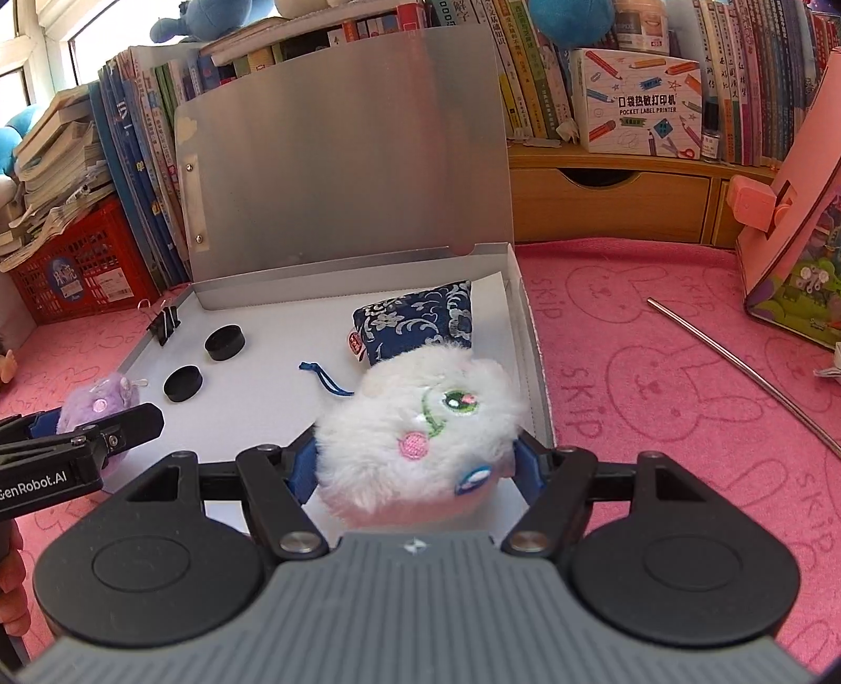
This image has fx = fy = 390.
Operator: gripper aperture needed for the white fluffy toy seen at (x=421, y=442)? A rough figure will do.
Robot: About 63 millimetres.
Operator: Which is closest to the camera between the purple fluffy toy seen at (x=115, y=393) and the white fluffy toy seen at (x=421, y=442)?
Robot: The white fluffy toy.
